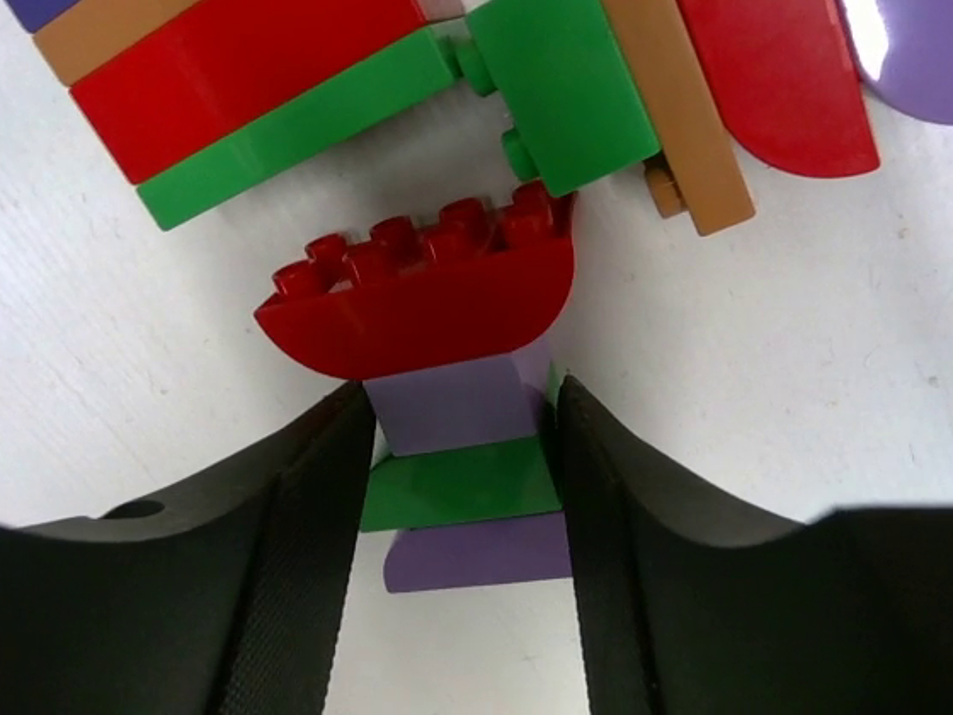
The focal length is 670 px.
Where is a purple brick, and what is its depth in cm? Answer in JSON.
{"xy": [523, 549], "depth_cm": 14.2}
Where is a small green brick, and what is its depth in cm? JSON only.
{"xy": [547, 43], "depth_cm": 9.9}
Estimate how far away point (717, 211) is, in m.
0.11
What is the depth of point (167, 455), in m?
0.20
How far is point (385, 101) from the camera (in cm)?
10.8
